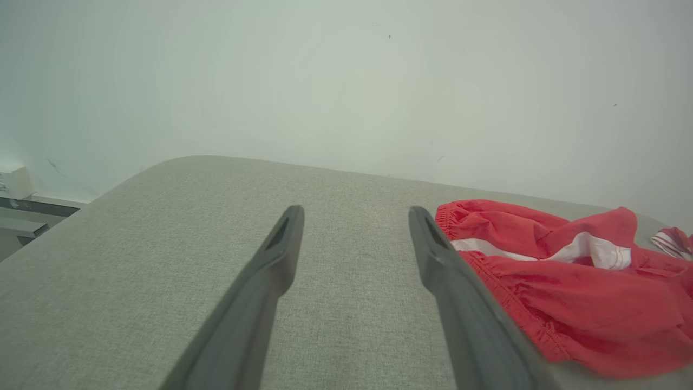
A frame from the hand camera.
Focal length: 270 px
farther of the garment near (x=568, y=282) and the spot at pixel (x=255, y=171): the spot at pixel (x=255, y=171)
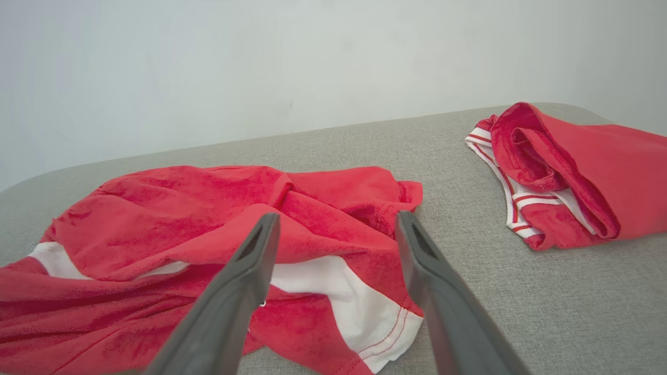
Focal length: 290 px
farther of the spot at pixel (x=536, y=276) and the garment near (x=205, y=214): the garment near (x=205, y=214)
